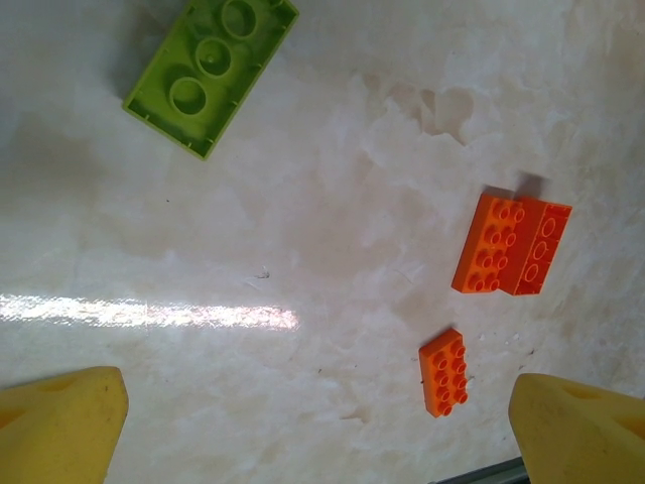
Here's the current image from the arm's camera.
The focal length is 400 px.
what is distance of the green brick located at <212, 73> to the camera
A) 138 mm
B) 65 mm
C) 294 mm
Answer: A
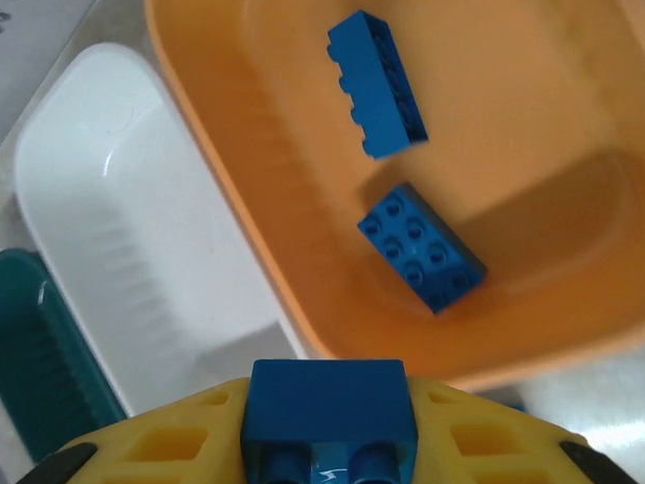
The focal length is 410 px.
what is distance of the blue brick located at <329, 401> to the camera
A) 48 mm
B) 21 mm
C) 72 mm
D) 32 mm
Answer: C
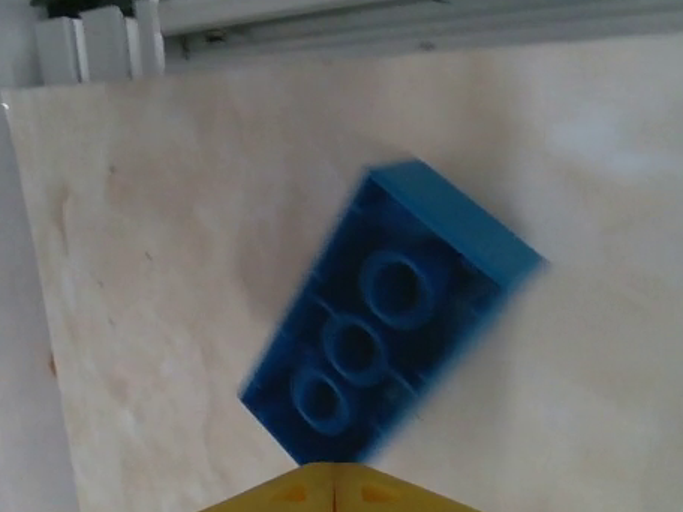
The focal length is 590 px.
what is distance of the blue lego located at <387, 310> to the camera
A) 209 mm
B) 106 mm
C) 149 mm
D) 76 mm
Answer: B
